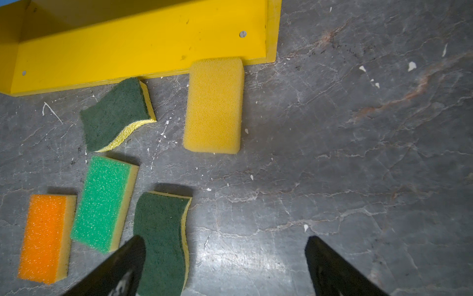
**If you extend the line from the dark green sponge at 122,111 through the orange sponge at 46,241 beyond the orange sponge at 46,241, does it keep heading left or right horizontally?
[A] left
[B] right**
A

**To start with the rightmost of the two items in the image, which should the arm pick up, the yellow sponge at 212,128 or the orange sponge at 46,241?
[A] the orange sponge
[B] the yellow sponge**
B

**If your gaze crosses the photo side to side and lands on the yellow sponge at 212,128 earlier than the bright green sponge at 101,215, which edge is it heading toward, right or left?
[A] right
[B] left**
B

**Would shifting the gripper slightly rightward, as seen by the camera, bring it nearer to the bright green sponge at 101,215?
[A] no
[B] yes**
A

